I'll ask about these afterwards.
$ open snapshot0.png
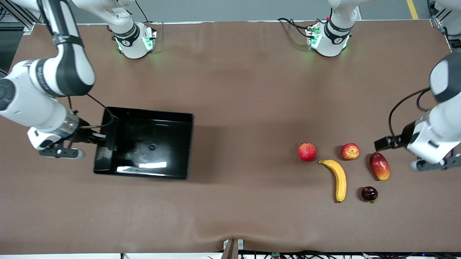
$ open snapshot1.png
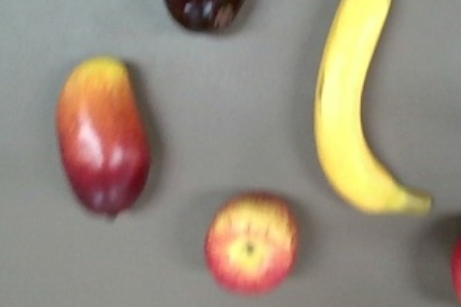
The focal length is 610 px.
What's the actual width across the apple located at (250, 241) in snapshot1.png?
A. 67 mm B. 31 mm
A
